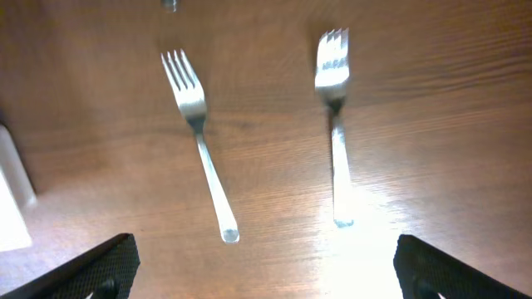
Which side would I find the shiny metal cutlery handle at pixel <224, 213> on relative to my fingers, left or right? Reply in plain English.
From the hand's current position, the shiny metal cutlery handle at pixel <224, 213> is to the left.

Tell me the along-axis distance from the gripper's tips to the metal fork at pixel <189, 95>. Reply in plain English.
Looking down the gripper's axis, the fingertips are behind the metal fork at pixel <189, 95> by 17.6 cm.

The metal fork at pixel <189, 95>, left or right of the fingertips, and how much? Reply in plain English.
The sideways correction needed to align the end effector with the metal fork at pixel <189, 95> is 7.0 cm to the left.

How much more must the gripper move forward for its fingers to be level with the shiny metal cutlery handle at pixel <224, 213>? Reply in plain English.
The remaining forward travel before the fingers are even with the shiny metal cutlery handle at pixel <224, 213> is 15.3 cm.

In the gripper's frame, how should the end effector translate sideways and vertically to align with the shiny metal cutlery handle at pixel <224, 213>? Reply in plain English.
To center the shiny metal cutlery handle at pixel <224, 213> on the tool axis, the gripper moves 4.1 cm to the left and 10.5 cm down.

